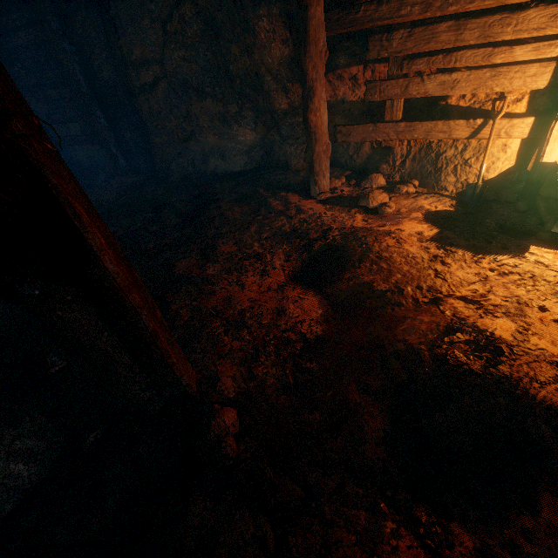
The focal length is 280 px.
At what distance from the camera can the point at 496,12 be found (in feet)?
10.7

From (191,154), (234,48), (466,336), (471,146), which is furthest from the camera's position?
(191,154)

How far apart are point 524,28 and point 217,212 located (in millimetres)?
4361

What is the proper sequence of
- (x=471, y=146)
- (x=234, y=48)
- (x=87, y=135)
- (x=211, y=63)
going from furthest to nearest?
(x=87, y=135), (x=211, y=63), (x=234, y=48), (x=471, y=146)

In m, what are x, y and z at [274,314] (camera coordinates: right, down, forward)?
(-0.05, 0.37, 2.96)

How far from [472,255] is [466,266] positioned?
0.56 feet

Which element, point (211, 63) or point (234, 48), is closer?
point (234, 48)

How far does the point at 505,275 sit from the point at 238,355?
2.79 metres

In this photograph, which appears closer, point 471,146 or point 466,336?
point 466,336

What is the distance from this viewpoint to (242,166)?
6.45m

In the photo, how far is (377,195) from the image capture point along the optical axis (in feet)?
14.2

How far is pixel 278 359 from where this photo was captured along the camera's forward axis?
2553 mm

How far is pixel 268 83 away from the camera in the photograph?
16.0 ft

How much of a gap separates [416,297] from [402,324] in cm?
42

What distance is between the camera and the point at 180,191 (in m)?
6.01

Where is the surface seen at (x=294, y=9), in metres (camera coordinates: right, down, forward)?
(0.22, -3.82, 3.95)

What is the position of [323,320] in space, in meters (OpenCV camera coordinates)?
(0.44, 0.41, 2.77)

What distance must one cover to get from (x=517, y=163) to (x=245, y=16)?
452cm

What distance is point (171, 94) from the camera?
5738mm

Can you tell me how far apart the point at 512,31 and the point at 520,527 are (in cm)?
452

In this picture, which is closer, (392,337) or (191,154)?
(392,337)

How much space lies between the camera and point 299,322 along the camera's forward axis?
279 centimetres

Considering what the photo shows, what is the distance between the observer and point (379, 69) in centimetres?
426
